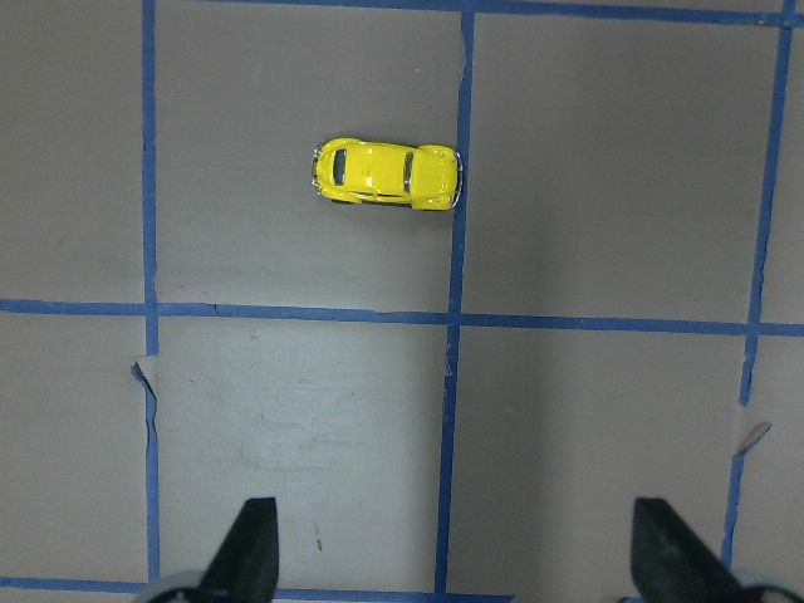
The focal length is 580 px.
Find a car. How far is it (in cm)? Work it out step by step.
Position in the image: (356, 170)
Opposite edges: (313, 168), (461, 179)
Size in the image = √((461 − 313)² + (179 − 168)²) = 148 px
Actual size ≈ 11.0 cm
Depth = focal length × actual size ÷ size in the image = 580 × 11.0 ÷ 148 = 43.1 cm
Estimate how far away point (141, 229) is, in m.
0.452
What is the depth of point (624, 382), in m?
0.472
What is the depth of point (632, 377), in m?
0.471
